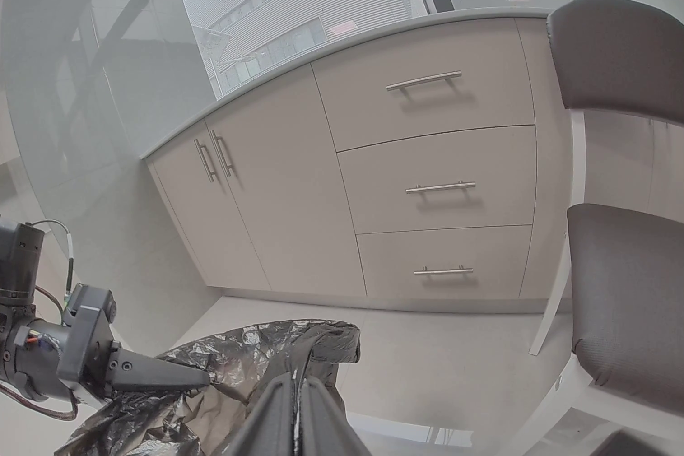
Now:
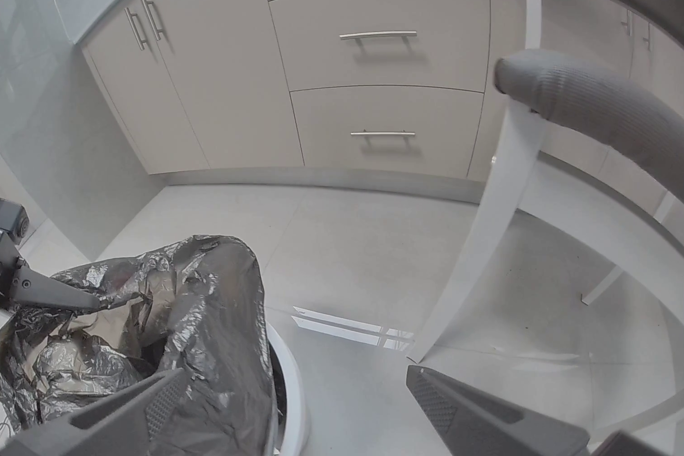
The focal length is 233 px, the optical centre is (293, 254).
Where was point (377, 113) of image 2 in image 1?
[437, 251]
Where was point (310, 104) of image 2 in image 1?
[375, 245]
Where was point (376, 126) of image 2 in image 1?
[436, 262]
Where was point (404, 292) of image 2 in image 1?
[470, 419]
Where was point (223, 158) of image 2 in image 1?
[286, 283]
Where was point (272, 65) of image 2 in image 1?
[339, 210]
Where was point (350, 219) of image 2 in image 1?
[412, 345]
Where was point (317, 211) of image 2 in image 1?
[379, 337]
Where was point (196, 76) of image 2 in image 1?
[264, 211]
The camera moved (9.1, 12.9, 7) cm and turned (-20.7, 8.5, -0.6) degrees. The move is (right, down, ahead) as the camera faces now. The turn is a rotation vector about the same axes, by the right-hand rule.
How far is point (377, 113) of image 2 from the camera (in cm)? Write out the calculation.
In image 1: (437, 251)
Lens distortion: too large to triangulate
Depth ≈ 47.9 cm
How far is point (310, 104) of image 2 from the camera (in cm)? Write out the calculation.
In image 1: (375, 245)
Lens distortion: too large to triangulate
Depth ≈ 52.0 cm
